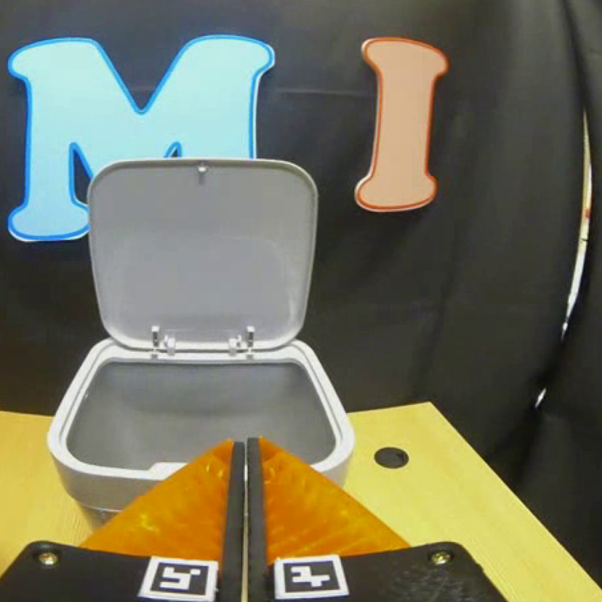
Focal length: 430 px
Along the viewing direction, how far away is the lid at x=203, y=221? Reply in plain English. From the look of it, the lid at x=203, y=221 is 346 millimeters from the camera.
Is the lid at x=203, y=221's width bigger than 500 millimeters? Answer yes or no. no
